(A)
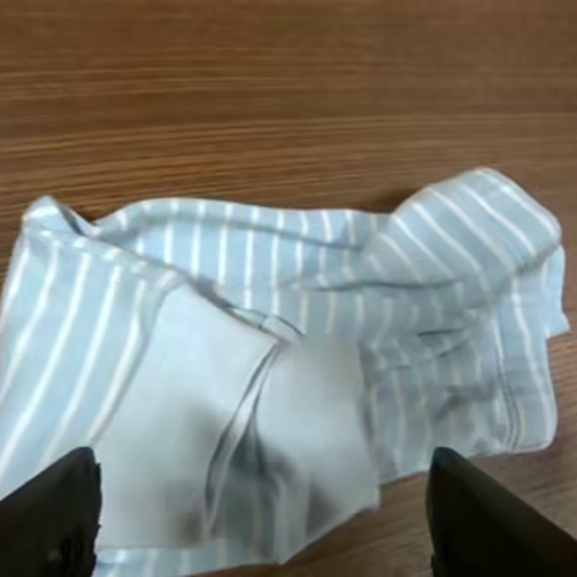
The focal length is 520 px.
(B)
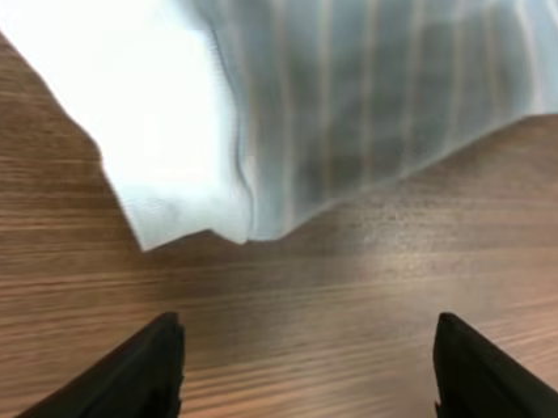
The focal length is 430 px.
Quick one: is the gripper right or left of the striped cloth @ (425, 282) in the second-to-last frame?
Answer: left
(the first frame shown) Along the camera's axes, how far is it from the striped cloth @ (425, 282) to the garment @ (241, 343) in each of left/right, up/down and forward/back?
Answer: left: 2.6 inches; down: 0.7 inches; back: 1.5 inches
